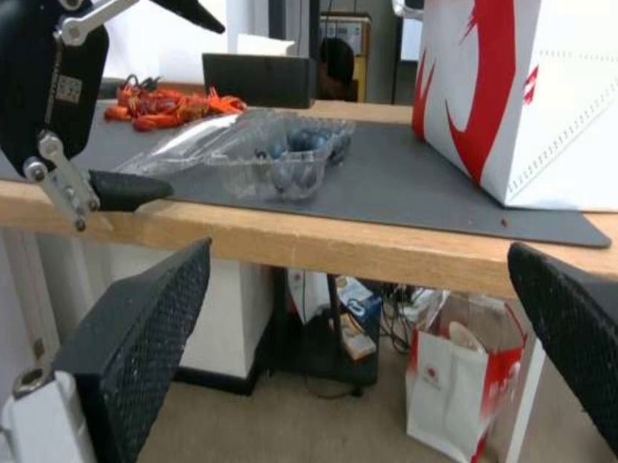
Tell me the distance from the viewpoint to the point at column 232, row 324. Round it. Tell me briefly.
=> The point at column 232, row 324 sits about 1.16m away.
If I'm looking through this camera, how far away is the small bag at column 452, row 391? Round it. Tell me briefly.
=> 0.98m.
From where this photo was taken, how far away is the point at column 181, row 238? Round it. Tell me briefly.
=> Somewhere near 0.29m.
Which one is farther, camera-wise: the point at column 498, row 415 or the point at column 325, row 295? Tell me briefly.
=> Probably the point at column 325, row 295.
